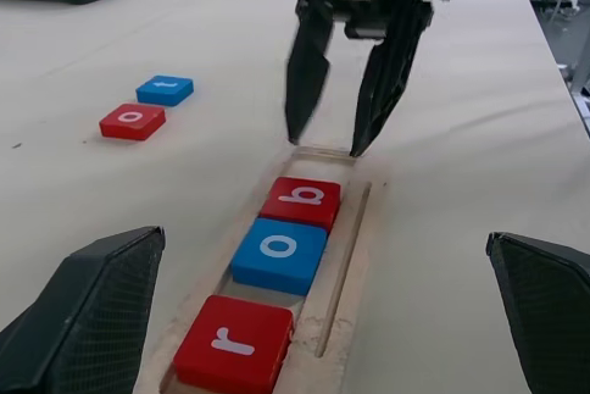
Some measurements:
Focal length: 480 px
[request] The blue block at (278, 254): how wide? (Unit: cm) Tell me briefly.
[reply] The real-world width of the blue block at (278, 254) is close to 3.4 centimetres.
